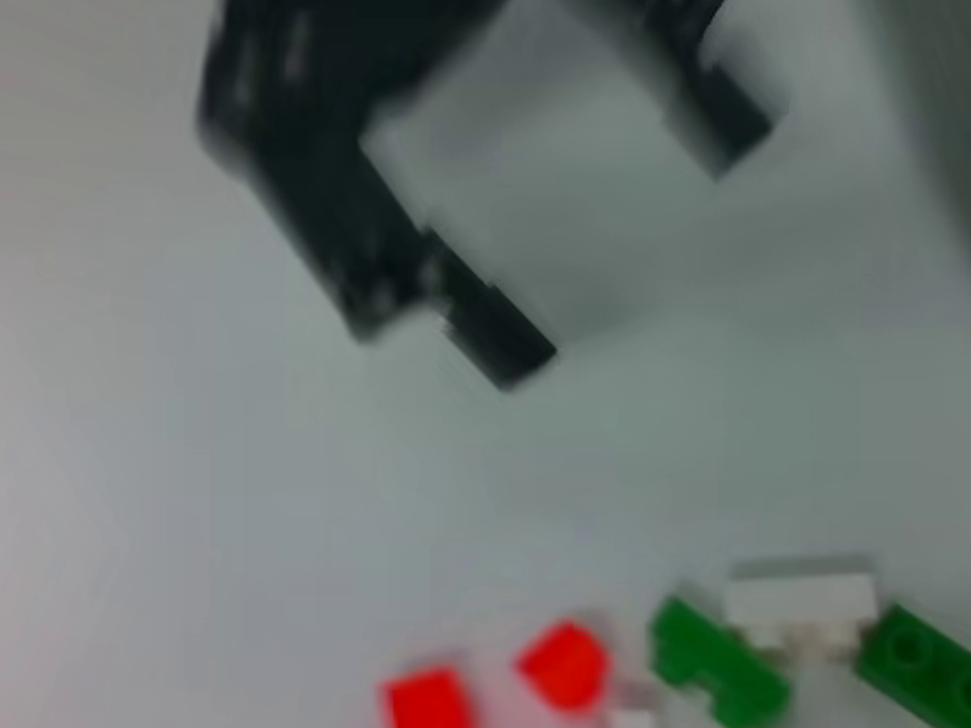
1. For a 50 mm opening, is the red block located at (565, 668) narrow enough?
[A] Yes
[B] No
A
